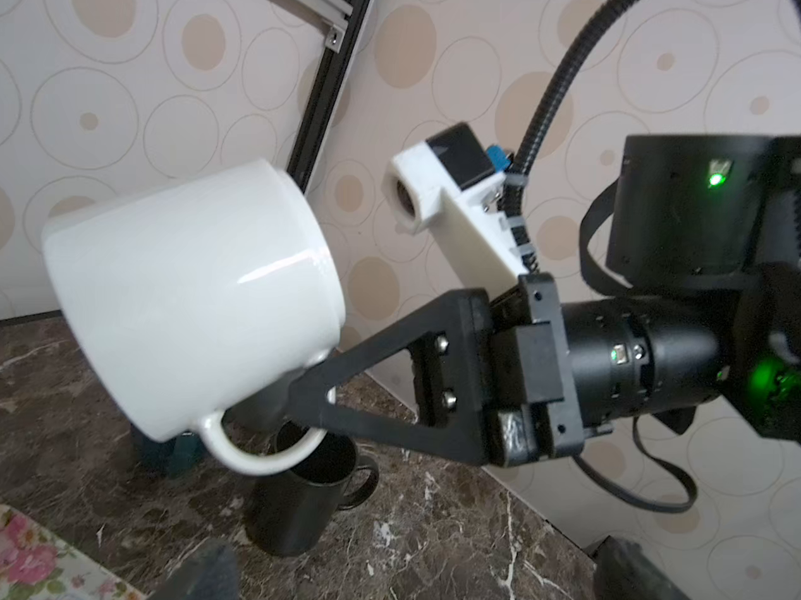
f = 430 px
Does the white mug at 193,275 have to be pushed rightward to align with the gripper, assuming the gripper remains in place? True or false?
True.
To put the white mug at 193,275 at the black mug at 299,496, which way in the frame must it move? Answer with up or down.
Down.
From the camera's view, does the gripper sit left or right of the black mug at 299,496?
Right.
